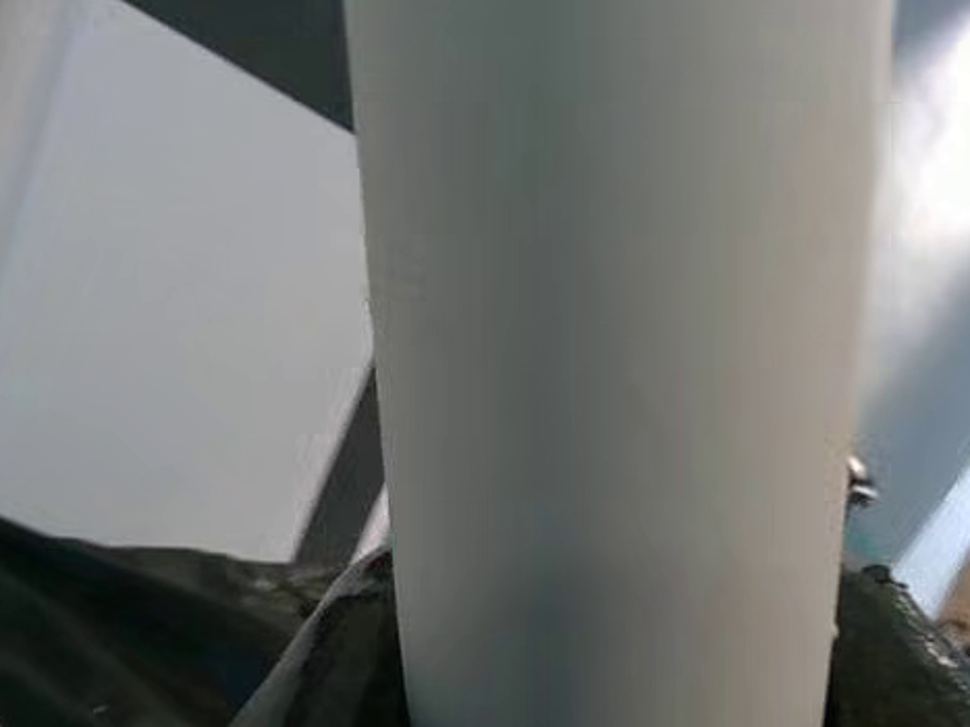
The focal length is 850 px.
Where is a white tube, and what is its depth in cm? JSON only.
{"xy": [620, 160], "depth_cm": 5.3}
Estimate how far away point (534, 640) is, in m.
0.058
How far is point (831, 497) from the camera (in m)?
0.061
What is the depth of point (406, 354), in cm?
6.0
